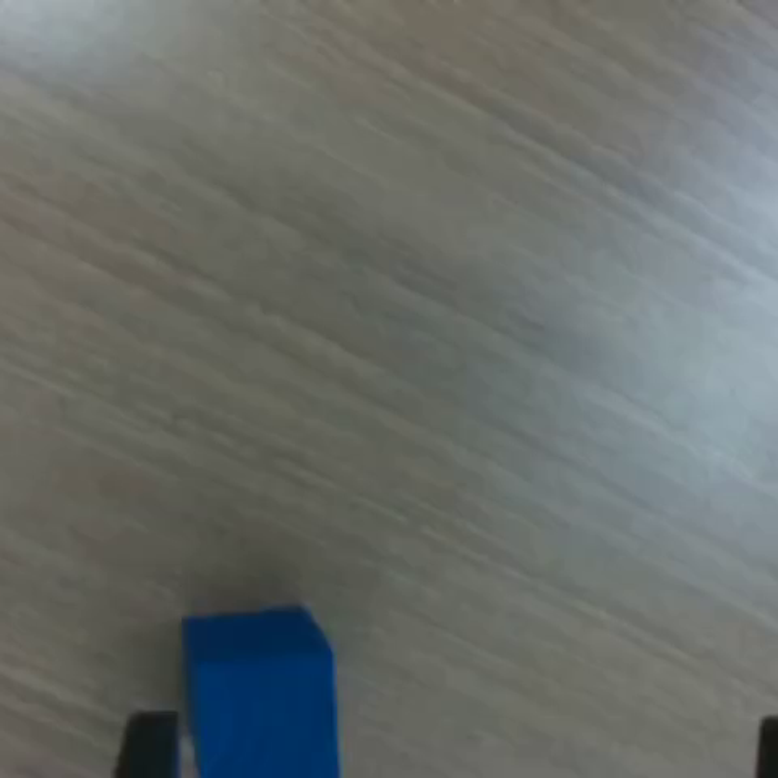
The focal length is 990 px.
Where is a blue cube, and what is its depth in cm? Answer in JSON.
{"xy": [261, 668], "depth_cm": 17.5}
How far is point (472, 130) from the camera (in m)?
0.196
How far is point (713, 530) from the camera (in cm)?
21.4
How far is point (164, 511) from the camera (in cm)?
19.5
